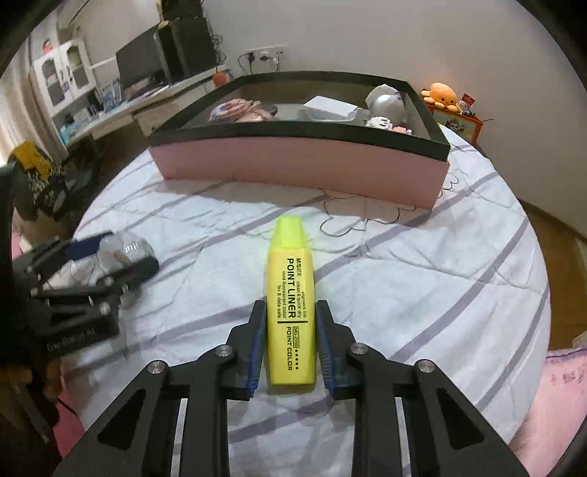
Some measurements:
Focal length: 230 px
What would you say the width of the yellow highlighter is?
24 millimetres
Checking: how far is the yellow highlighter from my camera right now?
108 millimetres
